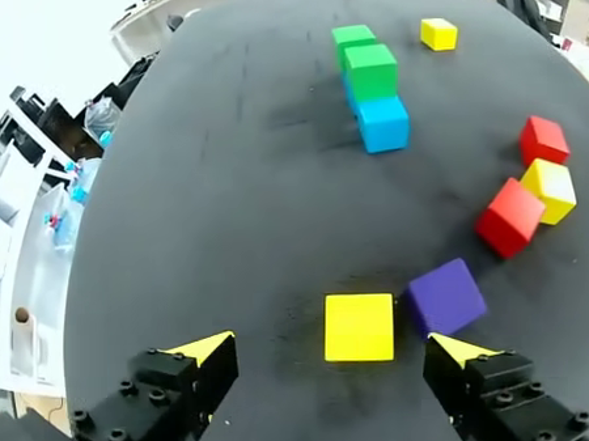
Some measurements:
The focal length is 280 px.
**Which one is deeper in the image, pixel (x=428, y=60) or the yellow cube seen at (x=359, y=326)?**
Pixel (x=428, y=60) is further away.

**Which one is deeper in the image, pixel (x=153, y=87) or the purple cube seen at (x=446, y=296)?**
Pixel (x=153, y=87) is further away.

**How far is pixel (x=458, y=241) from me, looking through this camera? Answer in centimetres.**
Around 14.4 cm.

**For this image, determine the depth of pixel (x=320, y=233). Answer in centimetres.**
About 17.0 cm from the camera.

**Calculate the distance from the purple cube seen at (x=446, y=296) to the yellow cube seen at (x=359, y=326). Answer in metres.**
Best guess: 0.042 m.

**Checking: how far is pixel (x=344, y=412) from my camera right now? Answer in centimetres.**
Depth: 11.8 cm.

